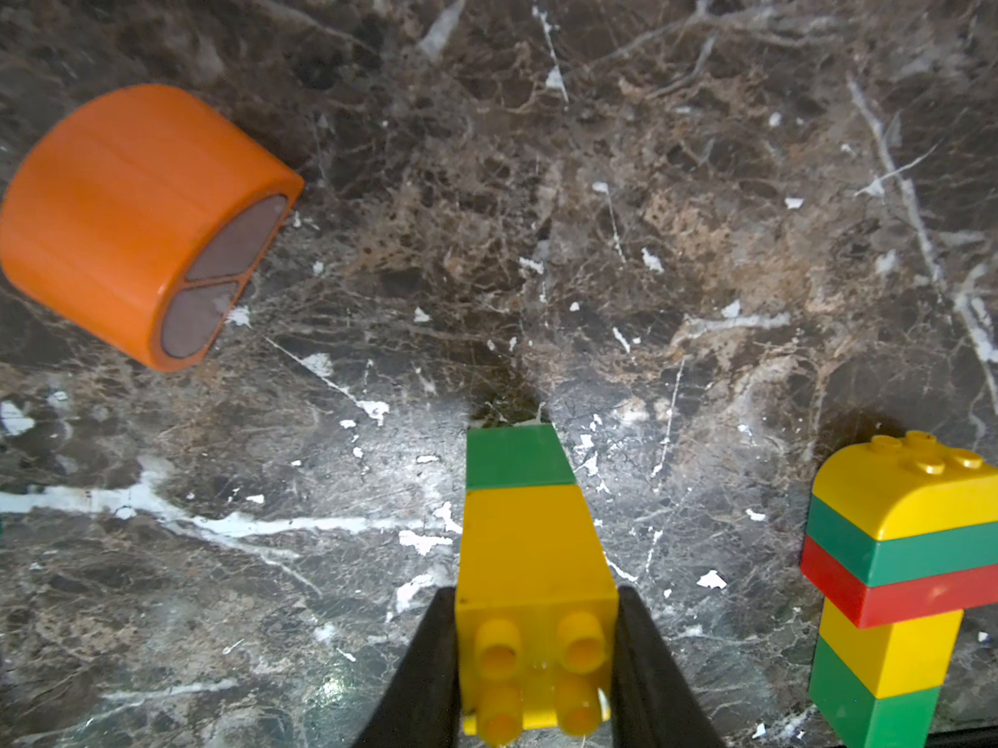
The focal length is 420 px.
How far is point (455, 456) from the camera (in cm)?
15.3
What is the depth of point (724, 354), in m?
0.157
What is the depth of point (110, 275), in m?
0.089
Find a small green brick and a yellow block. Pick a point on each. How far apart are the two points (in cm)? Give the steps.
Small green brick: at (513, 455), depth ≈ 13.1 cm
Yellow block: at (900, 656), depth ≈ 17.0 cm
Offset in the image plane ≈ 17.7 cm
Depth offset = 17.0 − 13.1 = 3.9 cm
Straight-line distance = √(offset in the image plane² + depth offset²) = √(17.7² + 3.9²) = 18.1 cm
